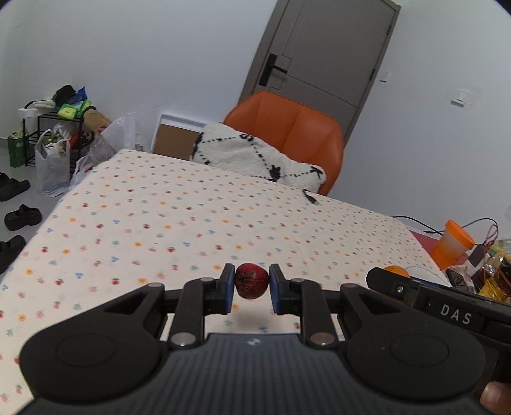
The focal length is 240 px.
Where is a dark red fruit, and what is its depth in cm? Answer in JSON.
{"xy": [251, 278], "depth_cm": 14.1}
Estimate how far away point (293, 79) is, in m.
1.432
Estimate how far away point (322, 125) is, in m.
0.868
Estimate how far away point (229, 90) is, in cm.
144.9
